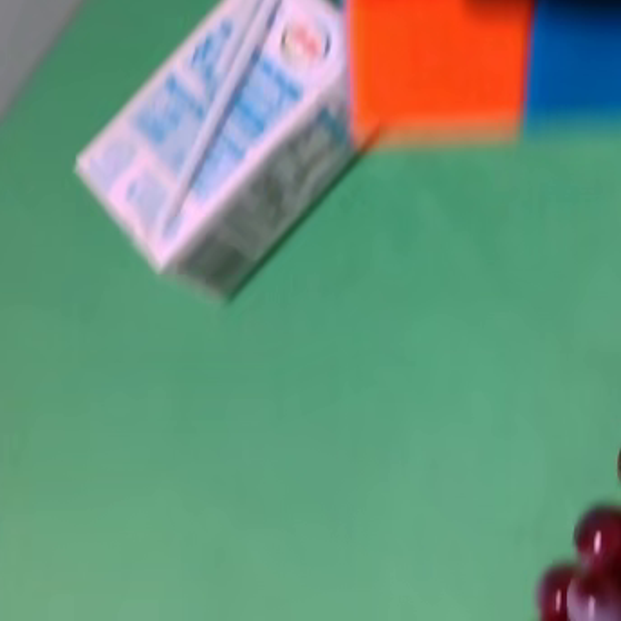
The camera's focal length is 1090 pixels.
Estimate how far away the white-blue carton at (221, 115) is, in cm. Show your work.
Physical span ≈ 7.4 cm
Opposite edges: (165, 63), (314, 200)
Span in pixels = √((314 - 165)² + (200 - 63)²) = 202 px
Distance = focal length × physical span / span in pixels = 1090 × 7.4 / 202 = 39.9 cm
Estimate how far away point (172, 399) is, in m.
0.40
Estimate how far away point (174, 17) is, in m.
0.47
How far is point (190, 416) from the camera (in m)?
0.39
